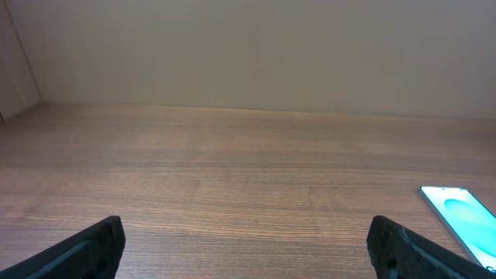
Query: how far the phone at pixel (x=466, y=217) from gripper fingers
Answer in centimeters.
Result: About 36.6 centimeters.
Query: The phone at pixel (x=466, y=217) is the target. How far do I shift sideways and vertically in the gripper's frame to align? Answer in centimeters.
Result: 28.1 centimeters to the right, then 15.8 centimeters down.
